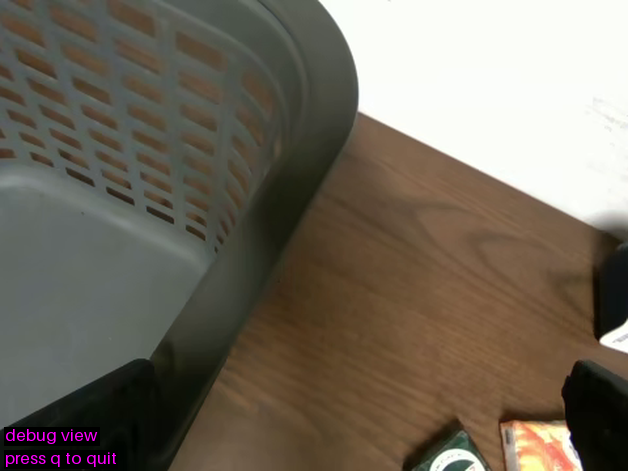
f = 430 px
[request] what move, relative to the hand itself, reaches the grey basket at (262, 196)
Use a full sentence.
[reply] The displacement from the fingertips to the grey basket at (262, 196) in the end-effector frame is 3.0 centimeters left, 2.3 centimeters up and 5.8 centimeters forward.
